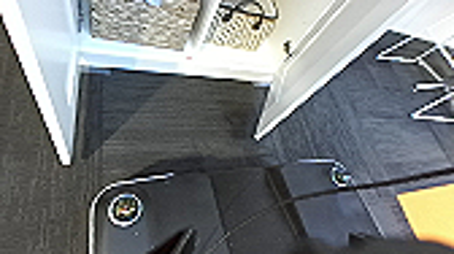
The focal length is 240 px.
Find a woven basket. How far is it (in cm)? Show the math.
Position in the image: (131, 20)
Edge pixels: (93, 25), (190, 25)
Apparent size = 190 − 93 = 97 px
Actual size ≈ 30.1 cm
Depth = focal length × actual size / apparent size = 240 × 30.1 / 97 = 74.5 cm
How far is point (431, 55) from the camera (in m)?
2.10
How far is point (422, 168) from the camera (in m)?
1.34
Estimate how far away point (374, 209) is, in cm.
104.1
